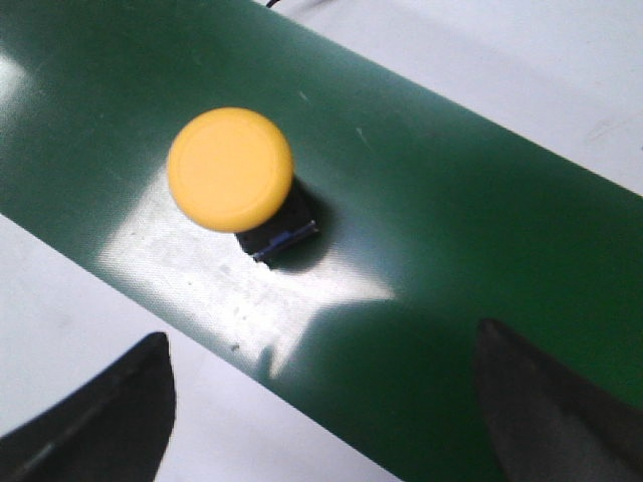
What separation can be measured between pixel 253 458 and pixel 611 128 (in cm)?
26.8

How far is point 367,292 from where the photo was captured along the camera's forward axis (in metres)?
0.21

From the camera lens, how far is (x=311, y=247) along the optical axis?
215 millimetres

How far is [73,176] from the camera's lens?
9.00 inches

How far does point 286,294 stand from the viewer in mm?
212

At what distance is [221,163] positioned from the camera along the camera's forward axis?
151 millimetres

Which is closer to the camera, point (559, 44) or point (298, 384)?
point (298, 384)

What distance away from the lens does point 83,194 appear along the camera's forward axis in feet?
0.74

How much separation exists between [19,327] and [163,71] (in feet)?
0.55

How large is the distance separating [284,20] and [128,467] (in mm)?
203

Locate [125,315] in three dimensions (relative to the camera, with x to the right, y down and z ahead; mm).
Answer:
(-113, 48, 280)

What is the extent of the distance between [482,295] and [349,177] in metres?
0.08

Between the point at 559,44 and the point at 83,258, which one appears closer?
the point at 83,258

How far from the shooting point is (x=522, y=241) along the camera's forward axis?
0.677ft

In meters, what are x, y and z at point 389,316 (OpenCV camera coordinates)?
(0.027, 0.036, 0.207)

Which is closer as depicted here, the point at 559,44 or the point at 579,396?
the point at 579,396

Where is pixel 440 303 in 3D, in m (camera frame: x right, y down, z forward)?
(0.048, 0.031, 0.206)

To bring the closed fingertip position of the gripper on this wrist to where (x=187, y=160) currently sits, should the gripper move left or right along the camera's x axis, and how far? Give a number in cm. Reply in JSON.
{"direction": "left", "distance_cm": 4.3}

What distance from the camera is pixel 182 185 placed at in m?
0.15

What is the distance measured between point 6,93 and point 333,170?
16.2cm

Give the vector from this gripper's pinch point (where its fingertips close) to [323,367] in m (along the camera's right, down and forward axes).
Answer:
(-0.002, 0.025, 0.089)

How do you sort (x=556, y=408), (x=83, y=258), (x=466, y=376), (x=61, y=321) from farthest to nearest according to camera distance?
(x=61, y=321), (x=83, y=258), (x=466, y=376), (x=556, y=408)

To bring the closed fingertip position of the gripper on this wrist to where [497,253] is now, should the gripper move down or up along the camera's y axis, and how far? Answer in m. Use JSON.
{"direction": "up", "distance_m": 0.022}

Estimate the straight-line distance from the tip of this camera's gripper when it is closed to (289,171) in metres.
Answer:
0.06

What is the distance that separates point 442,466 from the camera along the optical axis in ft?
0.64

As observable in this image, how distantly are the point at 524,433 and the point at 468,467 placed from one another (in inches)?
4.61

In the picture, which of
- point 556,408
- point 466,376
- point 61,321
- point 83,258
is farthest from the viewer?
point 61,321
